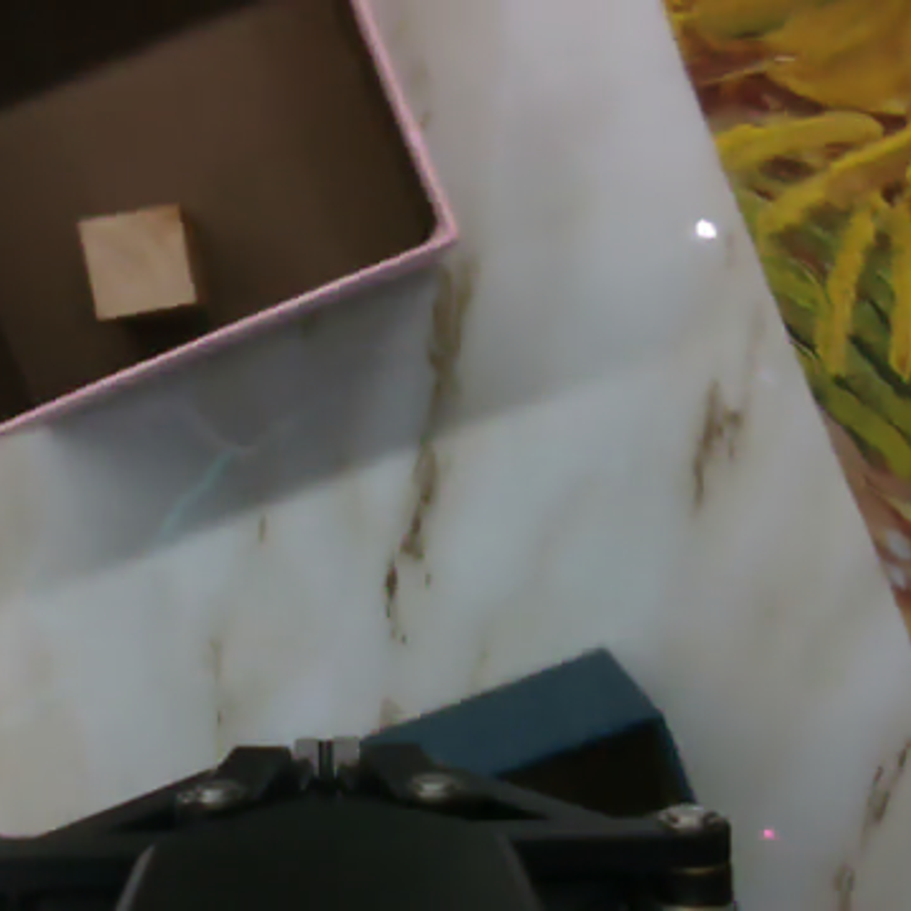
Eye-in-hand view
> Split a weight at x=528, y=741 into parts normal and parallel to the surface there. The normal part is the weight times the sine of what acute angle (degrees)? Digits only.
0
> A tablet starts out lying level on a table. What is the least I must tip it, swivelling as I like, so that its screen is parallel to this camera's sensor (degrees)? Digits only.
7
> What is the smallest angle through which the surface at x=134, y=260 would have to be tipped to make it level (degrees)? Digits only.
2
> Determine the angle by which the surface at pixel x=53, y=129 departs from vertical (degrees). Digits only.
90
